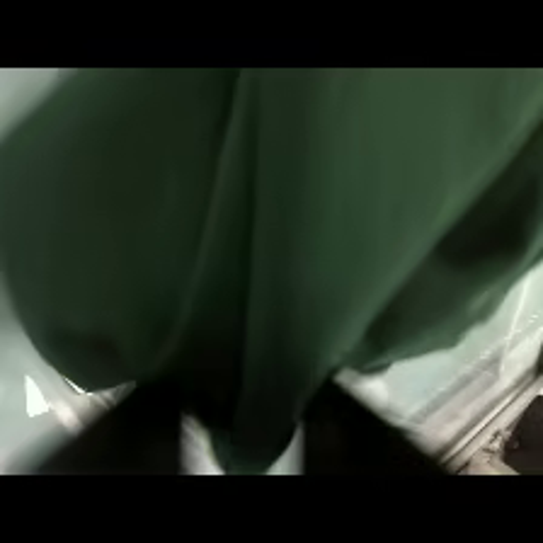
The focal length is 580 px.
Seen from the camera, the spot at 61,413 lies at a depth of 0.176 m.
Seen from the camera, the spot at 532,294 lies at a depth of 0.469 m.
Seen from the camera, the spot at 66,398 lies at a depth of 0.176 m.
Seen from the camera, the spot at 522,323 lies at a depth of 0.480 m.
Seen from the camera, the spot at 20,287 lies at a depth of 0.148 m.
Seen from the camera, the spot at 536,306 lies at a depth of 0.491 m.
The spot at 66,168 is at a depth of 0.146 m.
The estimated distance from the spot at 536,306 to the spot at 20,287 is 0.455 m.
